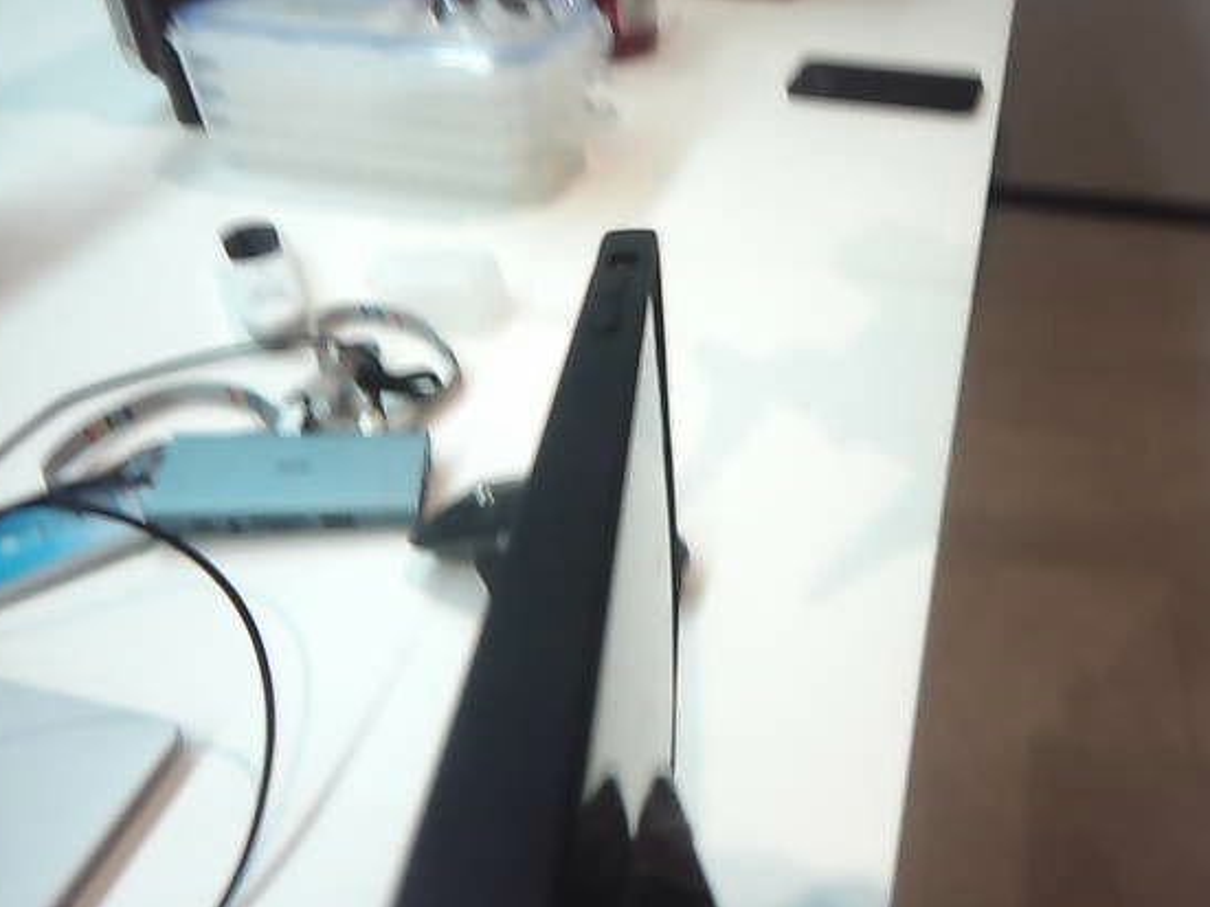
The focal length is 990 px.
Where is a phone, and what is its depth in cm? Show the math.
Location: (833, 80)
Endpoints: (794, 79), (978, 94)
Apparent size = √((978 − 794)² + (94 − 79)²) = 185 px
True size ≈ 16.2 cm
Depth = focal length × true size / apparent size = 990 × 16.2 / 185 = 86.7 cm
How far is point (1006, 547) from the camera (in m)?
1.450
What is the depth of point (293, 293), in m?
0.599
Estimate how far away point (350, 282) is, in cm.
64.8
